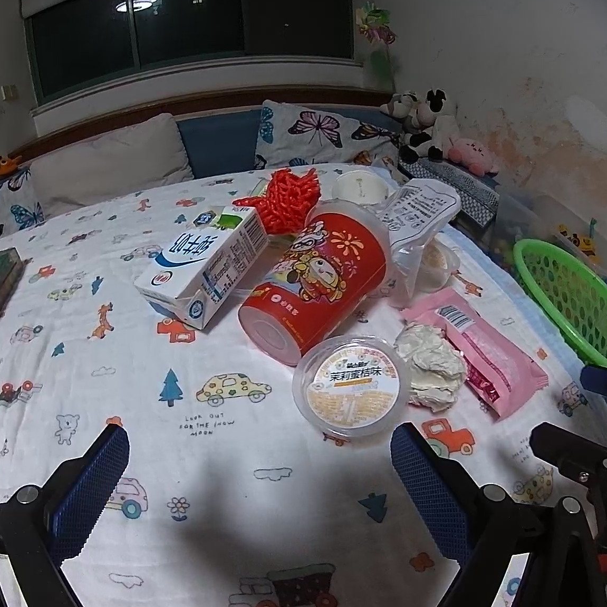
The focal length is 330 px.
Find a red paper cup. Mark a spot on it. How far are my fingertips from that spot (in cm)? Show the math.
Where the fingertips would meet: pixel (256, 420), depth ≈ 13.1 cm
Red paper cup: pixel (335, 262), depth ≈ 21.3 cm
Forward = object depth − fingertip depth = 21.3 − 13.1 = 8.2 cm
Right of the fingertips ≈ 5.3 cm
Down from the fingertips ≈ -8.4 cm
Straight-line distance = √(forward² + right² + down²) = √(8.2² + 5.3² + (-8.4)²) = 12.9 cm
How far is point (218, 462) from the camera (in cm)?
18.8
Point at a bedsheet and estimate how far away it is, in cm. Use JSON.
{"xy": [235, 508], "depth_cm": 16.7}
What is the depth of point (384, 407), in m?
0.165
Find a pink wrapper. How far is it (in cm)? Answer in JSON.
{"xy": [502, 375], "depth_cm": 18.0}
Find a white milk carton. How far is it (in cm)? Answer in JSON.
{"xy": [189, 279], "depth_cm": 23.3}
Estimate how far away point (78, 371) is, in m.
0.248
